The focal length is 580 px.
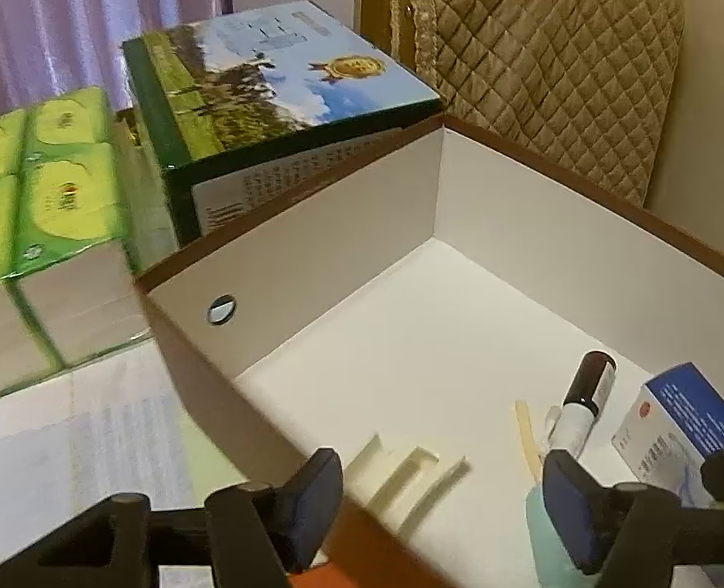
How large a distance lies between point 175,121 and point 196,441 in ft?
0.685

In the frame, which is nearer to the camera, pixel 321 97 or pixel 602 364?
pixel 602 364

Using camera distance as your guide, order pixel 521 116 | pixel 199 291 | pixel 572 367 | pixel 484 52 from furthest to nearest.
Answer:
1. pixel 521 116
2. pixel 484 52
3. pixel 572 367
4. pixel 199 291

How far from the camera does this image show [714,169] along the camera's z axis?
729mm

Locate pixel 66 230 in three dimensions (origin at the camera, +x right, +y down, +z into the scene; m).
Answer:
(-0.192, -0.042, 0.339)

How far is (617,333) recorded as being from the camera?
36.9 cm

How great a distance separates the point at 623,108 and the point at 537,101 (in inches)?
5.51

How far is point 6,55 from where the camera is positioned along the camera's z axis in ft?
3.535

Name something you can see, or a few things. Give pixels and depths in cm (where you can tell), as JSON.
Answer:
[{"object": "green milk carton", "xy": [273, 93], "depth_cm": 38.9}, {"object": "cream hair clip", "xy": [408, 476], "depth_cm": 29.8}, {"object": "thin yellowish stick", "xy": [526, 433], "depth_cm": 33.7}, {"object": "dark vial", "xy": [582, 398], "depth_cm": 32.8}, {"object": "pale green bottle", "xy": [555, 557]}, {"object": "blue carton", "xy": [691, 425], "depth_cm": 26.2}]

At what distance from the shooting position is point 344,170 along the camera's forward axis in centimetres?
34.5

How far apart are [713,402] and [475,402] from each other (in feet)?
0.483

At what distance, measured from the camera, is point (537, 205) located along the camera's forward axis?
1.208ft

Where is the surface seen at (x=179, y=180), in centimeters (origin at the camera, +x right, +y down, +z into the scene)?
(-11.3, -6.9, 33.7)

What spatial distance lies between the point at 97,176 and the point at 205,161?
10.5cm

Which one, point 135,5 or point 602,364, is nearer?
point 602,364

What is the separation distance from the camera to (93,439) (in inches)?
13.33

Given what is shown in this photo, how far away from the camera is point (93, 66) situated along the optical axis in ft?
3.837

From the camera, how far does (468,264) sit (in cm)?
44.3
